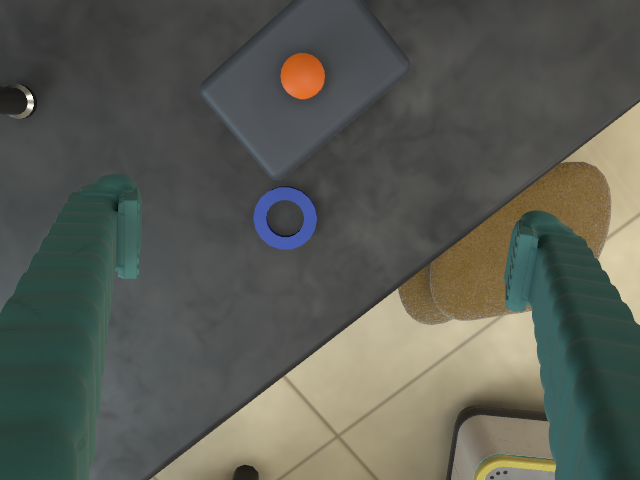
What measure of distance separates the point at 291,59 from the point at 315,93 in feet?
0.090

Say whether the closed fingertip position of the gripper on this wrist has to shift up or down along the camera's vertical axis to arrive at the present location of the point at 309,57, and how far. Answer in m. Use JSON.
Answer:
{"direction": "up", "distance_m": 0.120}

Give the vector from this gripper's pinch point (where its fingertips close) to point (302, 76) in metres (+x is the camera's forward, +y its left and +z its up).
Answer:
(0.078, 0.015, 0.107)

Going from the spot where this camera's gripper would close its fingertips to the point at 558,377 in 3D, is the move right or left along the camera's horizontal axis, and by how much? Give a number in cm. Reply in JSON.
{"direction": "right", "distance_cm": 6.3}

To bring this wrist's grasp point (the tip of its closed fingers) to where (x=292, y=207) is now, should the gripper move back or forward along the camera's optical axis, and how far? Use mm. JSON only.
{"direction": "forward", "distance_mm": 148}

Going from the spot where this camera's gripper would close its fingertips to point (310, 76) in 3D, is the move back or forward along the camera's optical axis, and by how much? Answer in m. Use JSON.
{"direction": "forward", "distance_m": 0.078}

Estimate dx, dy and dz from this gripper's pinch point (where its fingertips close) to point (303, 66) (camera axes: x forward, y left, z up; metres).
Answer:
(0.077, 0.014, 0.114)

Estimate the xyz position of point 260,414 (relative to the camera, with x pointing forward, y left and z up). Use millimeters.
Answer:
(1443, 151, -444)

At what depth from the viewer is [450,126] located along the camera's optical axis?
43.4 cm

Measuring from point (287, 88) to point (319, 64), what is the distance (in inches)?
1.05

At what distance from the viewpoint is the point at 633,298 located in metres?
1.353

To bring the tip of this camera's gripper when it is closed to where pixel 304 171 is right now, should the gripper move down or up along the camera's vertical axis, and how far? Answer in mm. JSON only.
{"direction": "up", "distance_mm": 51}

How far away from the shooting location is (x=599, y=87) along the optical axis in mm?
425

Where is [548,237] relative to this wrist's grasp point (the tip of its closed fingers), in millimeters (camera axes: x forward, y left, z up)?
(-34, -105, -1)

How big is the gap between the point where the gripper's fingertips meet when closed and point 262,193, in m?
0.158

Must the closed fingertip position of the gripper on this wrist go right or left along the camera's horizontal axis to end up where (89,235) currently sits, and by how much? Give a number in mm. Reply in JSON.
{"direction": "left", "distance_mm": 86}

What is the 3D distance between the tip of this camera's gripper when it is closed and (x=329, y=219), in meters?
0.149

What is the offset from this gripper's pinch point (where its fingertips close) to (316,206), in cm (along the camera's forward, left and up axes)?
(14.7, 0.6, 2.4)

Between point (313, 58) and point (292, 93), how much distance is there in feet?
0.088

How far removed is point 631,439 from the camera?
0.101m
